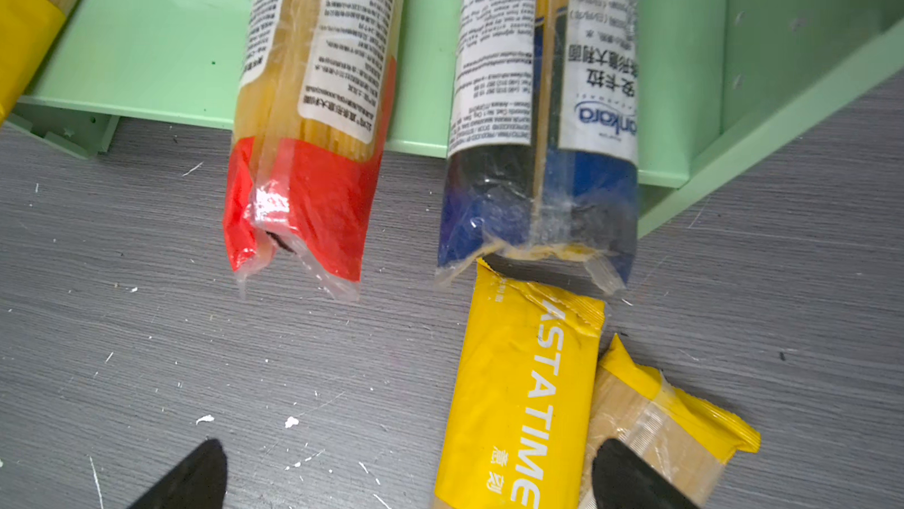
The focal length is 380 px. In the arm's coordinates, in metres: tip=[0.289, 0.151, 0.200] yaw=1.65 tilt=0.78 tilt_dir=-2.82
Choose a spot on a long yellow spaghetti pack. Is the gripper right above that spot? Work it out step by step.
Long yellow spaghetti pack: at (506, 494)
Where the gripper would land: (467, 395)
Gap right in the picture ≈ 0.021 m
Gap up in the picture ≈ -0.048 m
Picture right, in the arm's axes = (cos(yaw), sin(yaw)) = (cos(1.65), sin(1.65)) = (-0.079, 0.997)
Picture up, in the arm's axes = (-sin(yaw), cos(yaw)) = (-0.997, -0.079)
Move = gap right × picture right + gap up × picture up = 0.021 × (-0.079, 0.997) + (-0.048) × (-0.997, -0.079) = (0.046, 0.025) m
New position = tip + move = (0.289, 0.151) + (0.046, 0.025) = (0.335, 0.176) m
Distance to move = √(0.046² + 0.025²) = 0.052 m
Lined up (within 0.02 m)? 0.052 ≥ 0.02, so no
